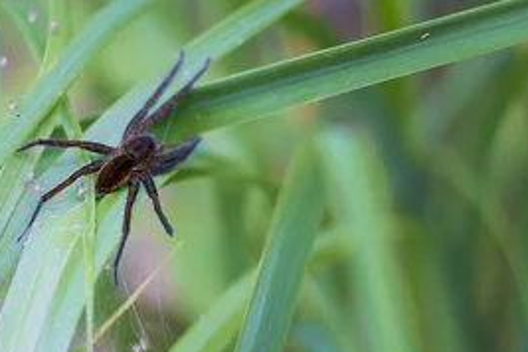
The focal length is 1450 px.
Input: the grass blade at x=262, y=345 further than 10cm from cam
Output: Yes
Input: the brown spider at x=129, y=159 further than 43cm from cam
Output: No
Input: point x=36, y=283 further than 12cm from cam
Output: Yes
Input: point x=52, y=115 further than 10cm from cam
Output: Yes
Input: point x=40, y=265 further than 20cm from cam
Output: Yes
